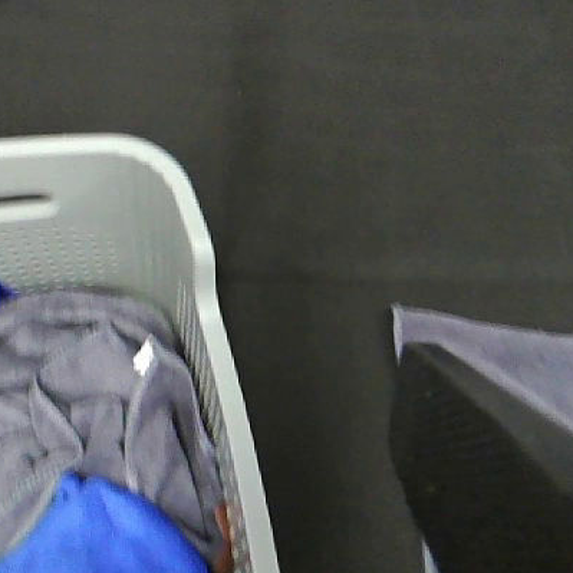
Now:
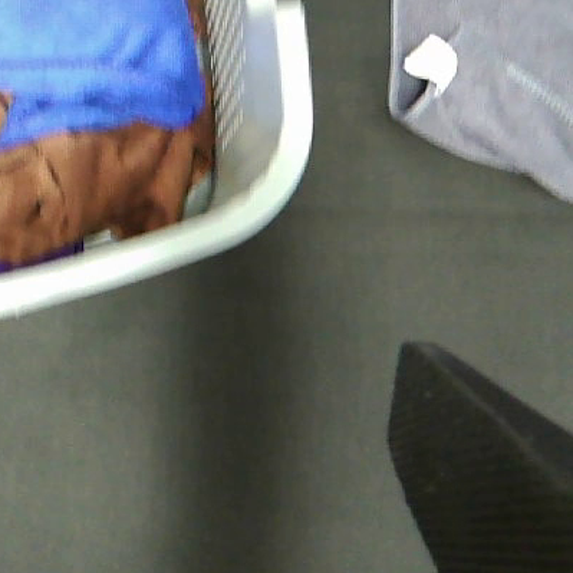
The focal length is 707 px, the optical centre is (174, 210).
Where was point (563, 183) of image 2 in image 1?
out of view
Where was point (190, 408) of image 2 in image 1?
out of view
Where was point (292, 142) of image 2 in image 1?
out of view
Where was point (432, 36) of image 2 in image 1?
out of view
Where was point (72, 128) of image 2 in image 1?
out of view
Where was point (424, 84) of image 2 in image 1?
out of view
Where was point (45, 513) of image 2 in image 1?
out of view
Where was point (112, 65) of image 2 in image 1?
out of view
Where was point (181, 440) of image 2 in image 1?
out of view
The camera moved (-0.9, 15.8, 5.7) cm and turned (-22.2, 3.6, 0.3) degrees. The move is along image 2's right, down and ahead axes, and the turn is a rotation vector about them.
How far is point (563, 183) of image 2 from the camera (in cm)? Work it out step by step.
Match in image 1: out of view, so can't triangulate
Depth by eye ~ 42.7 cm
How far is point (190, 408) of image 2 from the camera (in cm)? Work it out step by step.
Match in image 1: out of view, so can't triangulate
Depth by eye ~ 41.0 cm
